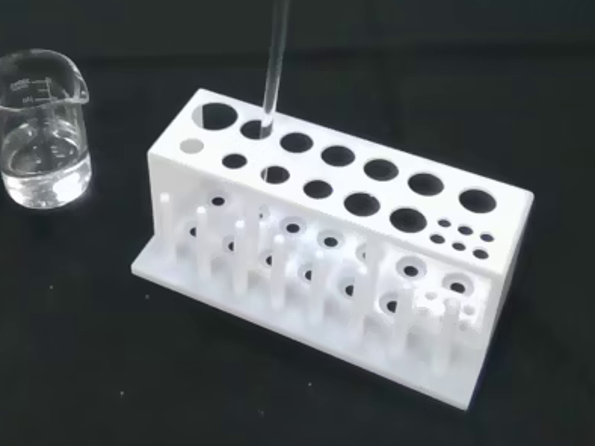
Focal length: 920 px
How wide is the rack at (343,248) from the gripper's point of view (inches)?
5.2 inches
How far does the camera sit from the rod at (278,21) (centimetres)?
53.5 centimetres
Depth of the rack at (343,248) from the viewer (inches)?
21.7 inches
